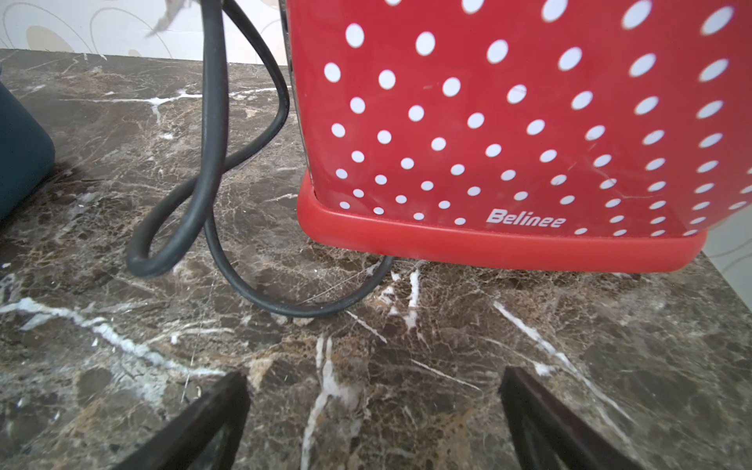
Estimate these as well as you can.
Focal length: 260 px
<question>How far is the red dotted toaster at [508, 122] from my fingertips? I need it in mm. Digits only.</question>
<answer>107</answer>
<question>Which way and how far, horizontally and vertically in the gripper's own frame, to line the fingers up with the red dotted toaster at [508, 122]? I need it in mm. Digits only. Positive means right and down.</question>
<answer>52, -78</answer>
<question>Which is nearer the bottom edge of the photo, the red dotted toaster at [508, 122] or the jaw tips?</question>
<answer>the jaw tips</answer>
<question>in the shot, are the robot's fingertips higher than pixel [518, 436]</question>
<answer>yes</answer>
